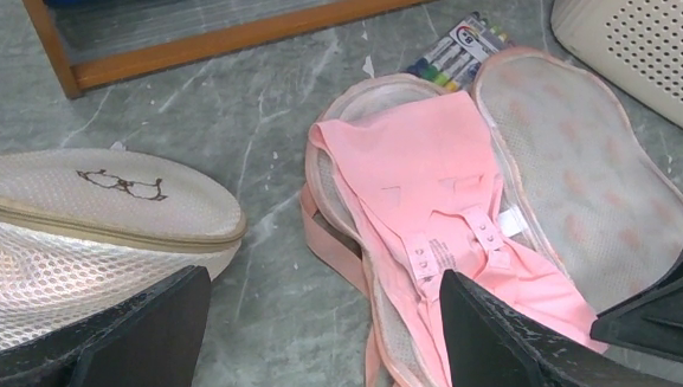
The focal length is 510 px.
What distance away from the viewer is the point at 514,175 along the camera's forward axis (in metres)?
0.450

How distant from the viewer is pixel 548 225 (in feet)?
1.554

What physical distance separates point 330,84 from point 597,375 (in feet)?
1.406

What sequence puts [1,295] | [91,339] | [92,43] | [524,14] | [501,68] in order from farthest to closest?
[524,14], [501,68], [92,43], [1,295], [91,339]

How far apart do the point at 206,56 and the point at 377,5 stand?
0.176 m

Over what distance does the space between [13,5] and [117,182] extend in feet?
0.751

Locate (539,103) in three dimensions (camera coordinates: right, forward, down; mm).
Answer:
(192, 497, -87)

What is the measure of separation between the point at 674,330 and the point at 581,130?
24.9 centimetres

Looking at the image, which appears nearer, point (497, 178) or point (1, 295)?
point (1, 295)

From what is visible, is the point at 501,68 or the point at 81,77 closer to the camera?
the point at 81,77

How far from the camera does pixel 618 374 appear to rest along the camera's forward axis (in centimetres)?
7.6

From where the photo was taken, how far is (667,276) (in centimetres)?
36.6

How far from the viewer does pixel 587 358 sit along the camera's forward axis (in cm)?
8.4

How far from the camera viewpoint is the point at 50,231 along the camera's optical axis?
24.6 cm

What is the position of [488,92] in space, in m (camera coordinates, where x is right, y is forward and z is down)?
(0.139, 0.488, -0.095)

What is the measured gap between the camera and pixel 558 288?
0.401 metres

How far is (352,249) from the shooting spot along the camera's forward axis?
0.399 metres

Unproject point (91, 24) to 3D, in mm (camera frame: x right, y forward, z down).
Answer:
(-215, 446, -146)

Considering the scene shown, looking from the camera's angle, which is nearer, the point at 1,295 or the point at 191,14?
the point at 1,295

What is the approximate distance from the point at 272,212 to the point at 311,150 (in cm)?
5.9

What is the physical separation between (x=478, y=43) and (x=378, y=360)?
334 millimetres

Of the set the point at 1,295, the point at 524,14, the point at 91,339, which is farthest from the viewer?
the point at 524,14

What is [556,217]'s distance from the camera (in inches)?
18.89
